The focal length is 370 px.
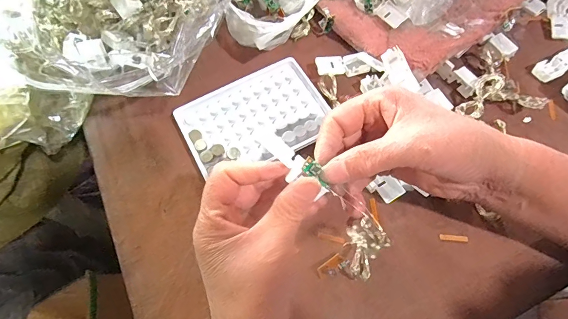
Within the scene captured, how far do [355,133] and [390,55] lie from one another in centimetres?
13.8

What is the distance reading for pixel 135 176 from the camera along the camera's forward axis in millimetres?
334

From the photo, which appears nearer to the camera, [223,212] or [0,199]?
[223,212]

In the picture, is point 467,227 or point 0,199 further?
point 0,199

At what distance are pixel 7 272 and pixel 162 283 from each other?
0.536 meters

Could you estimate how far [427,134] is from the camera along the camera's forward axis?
8.28 inches

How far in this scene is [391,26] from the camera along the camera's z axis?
1.180ft

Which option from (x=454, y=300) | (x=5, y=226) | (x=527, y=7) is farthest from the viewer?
(x=5, y=226)

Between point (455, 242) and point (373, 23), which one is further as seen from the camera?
point (373, 23)

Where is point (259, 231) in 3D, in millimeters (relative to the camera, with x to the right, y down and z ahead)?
(-15, 42, 217)

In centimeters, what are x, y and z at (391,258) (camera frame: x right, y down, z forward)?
(8.6, 7.9, 29.1)

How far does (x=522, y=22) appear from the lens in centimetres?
39.2

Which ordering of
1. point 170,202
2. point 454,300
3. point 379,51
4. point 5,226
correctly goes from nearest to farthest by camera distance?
1. point 454,300
2. point 170,202
3. point 379,51
4. point 5,226

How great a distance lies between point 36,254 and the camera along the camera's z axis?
675 mm

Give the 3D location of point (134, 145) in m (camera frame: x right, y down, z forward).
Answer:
(-0.142, -0.014, 0.349)

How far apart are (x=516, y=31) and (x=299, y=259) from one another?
13.06 inches

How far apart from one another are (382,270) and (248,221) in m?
0.117

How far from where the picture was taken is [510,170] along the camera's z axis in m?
0.218

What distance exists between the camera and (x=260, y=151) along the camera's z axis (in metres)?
0.326

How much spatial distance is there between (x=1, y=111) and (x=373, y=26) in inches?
13.71

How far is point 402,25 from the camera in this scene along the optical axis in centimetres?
35.9

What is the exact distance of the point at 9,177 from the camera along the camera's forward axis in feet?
1.184
